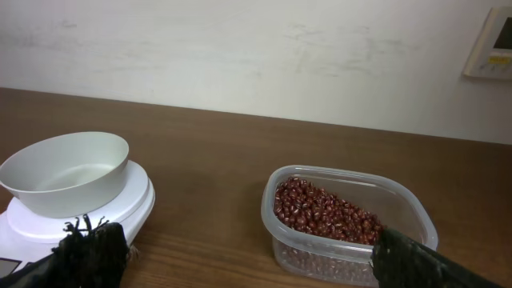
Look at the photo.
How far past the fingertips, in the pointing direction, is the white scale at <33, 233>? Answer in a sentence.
The approach-axis offset between the TCP and the white scale at <33, 233> is 120 millimeters.
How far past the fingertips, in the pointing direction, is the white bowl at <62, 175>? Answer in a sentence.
The approach-axis offset between the TCP and the white bowl at <62, 175> is 203 millimeters.
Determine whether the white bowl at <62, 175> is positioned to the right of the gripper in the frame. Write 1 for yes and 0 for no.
0
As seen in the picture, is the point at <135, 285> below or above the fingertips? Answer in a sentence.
The point at <135, 285> appears below the fingertips in the picture.
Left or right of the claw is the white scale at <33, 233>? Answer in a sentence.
The white scale at <33, 233> lies to the gripper's left.
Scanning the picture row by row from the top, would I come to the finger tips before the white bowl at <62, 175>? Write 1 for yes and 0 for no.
0.
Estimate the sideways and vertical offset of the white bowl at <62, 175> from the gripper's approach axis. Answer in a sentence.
To center the white bowl at <62, 175> on the tool axis, the gripper moves 240 millimeters left and 99 millimeters down.
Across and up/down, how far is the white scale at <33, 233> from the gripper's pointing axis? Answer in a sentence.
Aligning the claw with the white scale at <33, 233> in gripper coordinates takes 218 millimeters left and 114 millimeters down.
